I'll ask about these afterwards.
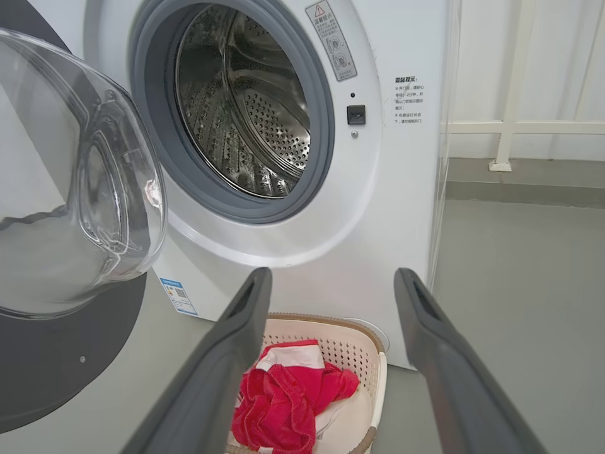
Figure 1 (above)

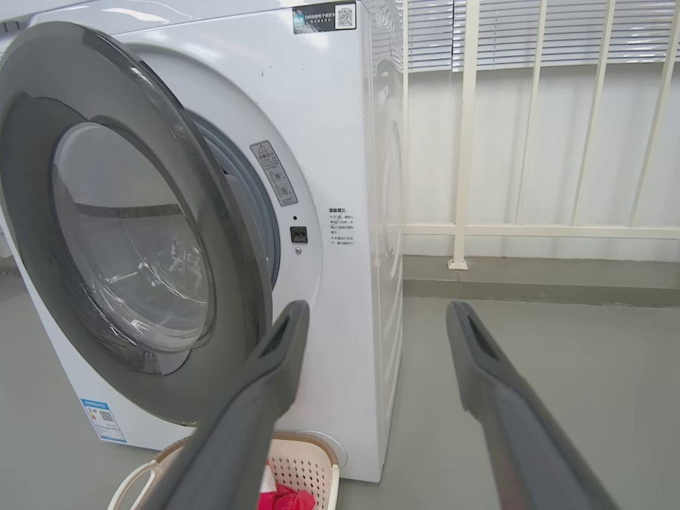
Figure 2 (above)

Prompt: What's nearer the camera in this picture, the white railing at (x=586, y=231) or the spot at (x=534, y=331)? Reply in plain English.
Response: In the comparison between the white railing at (x=586, y=231) and the spot at (x=534, y=331), the closer to the camera is the spot at (x=534, y=331).

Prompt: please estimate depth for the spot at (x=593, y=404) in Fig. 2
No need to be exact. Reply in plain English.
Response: Looking through the camera, the spot at (x=593, y=404) in Fig. 2 is about 759 mm away.

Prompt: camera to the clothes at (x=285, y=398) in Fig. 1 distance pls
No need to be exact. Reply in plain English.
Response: The camera sees the clothes at (x=285, y=398) in Fig. 1 at a depth of 477 mm.

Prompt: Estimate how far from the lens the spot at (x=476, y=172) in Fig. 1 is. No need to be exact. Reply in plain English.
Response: The distance between the lens and the spot at (x=476, y=172) in Fig. 1 is 1243 mm.

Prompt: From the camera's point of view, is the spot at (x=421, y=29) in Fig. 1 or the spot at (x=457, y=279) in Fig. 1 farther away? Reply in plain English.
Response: Comparing the spot at (x=457, y=279) in Fig. 1 with the spot at (x=421, y=29) in Fig. 1, the object at greater depth is the spot at (x=457, y=279) in Fig. 1.

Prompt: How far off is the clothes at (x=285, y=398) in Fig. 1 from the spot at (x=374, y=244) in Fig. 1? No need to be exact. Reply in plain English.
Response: The actual distance between the spot at (x=374, y=244) in Fig. 1 and the clothes at (x=285, y=398) in Fig. 1 is close to 284 mm.

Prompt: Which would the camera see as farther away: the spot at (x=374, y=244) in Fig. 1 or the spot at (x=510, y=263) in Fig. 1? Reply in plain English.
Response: Looking at the spot at (x=374, y=244) in Fig. 1 and the spot at (x=510, y=263) in Fig. 1, the one further back is the spot at (x=510, y=263) in Fig. 1.

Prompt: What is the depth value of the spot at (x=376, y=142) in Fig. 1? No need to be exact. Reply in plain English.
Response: Measured from the camera, the spot at (x=376, y=142) in Fig. 1 is 411 mm away.

